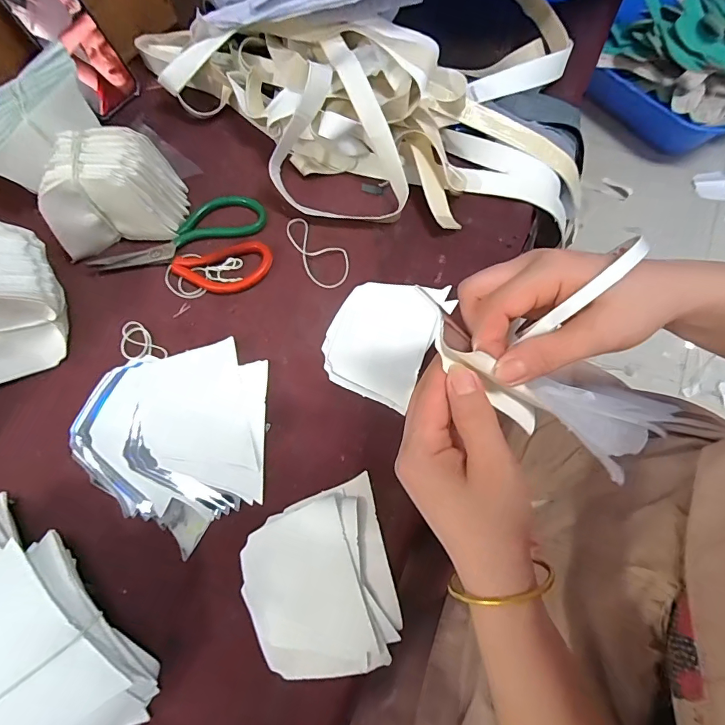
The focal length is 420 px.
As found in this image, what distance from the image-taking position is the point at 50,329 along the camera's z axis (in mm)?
394

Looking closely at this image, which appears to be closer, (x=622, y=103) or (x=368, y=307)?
(x=368, y=307)

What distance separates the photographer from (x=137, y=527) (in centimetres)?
35.6

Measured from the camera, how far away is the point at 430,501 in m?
0.224

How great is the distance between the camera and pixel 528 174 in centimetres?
46.3

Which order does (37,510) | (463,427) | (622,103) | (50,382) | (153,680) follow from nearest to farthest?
(463,427) → (153,680) → (37,510) → (50,382) → (622,103)

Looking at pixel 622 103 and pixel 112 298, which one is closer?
pixel 112 298

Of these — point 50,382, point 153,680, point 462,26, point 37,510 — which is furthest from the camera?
point 462,26

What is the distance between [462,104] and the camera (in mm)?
438

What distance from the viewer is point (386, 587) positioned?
13.24 inches

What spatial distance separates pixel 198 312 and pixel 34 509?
22.1cm

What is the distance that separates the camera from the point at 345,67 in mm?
412

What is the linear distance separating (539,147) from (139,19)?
52.7 centimetres

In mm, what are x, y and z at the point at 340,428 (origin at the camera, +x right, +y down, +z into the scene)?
(-20, 60, 382)

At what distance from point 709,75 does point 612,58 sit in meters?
0.279

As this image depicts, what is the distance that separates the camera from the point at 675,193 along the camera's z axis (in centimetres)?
125.5

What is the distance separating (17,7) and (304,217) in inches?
14.08

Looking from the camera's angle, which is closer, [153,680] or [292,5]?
[153,680]

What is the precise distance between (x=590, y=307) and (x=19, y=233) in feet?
1.524

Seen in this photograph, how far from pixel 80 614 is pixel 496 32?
728 millimetres

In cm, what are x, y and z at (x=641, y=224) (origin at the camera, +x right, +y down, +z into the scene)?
(81.6, -40.3, 123.2)

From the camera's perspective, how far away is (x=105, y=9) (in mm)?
503

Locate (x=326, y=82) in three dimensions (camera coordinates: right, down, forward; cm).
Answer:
(-3.6, -28.4, 42.7)
